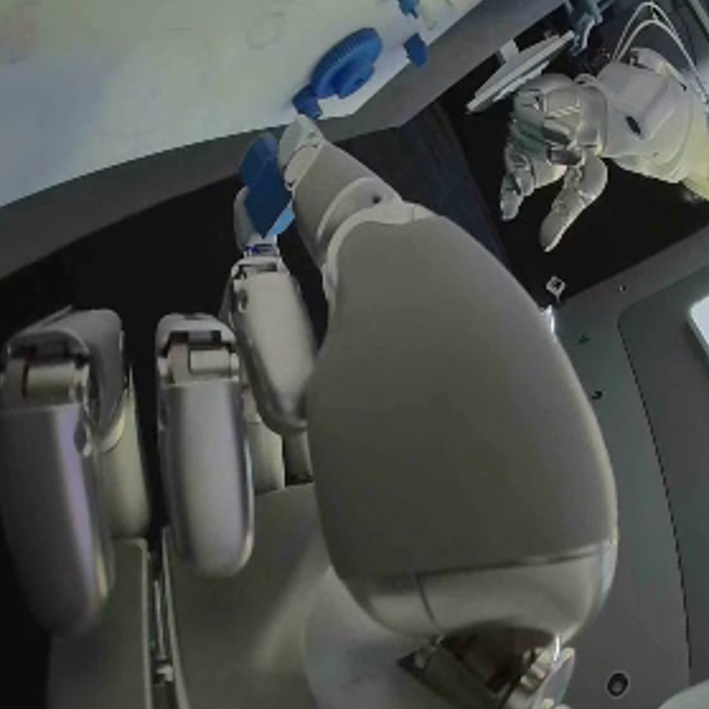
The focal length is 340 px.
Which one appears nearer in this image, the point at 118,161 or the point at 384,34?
the point at 118,161

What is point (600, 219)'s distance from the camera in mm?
2235

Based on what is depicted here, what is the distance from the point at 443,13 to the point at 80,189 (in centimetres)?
30.9

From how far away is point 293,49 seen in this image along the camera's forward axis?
16.6 cm

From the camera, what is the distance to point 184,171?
23.2cm

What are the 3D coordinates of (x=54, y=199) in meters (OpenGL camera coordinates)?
(-0.162, 0.060, -0.132)

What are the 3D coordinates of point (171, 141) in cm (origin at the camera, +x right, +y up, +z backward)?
(-11.2, 10.1, -17.2)

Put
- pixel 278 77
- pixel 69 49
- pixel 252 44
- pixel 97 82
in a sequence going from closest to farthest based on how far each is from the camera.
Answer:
1. pixel 69 49
2. pixel 97 82
3. pixel 252 44
4. pixel 278 77

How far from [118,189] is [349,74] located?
6.82 inches

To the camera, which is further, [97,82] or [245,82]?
[245,82]

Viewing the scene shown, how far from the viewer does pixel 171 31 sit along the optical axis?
95 mm

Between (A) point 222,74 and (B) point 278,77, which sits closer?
(A) point 222,74

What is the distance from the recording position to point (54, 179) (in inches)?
4.65

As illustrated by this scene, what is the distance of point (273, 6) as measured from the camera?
12.0 centimetres

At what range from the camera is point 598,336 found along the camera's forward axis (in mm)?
2024

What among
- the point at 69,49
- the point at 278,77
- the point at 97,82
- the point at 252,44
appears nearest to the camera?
the point at 69,49

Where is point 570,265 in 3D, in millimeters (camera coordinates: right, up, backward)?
(1783, 520, -2462)

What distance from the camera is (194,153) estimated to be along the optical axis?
0.216 metres

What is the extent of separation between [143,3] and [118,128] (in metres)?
0.067

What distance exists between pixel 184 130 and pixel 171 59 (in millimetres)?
66

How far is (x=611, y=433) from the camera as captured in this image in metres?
1.501

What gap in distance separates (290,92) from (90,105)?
0.157 metres

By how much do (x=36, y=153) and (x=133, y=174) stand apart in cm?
8.7
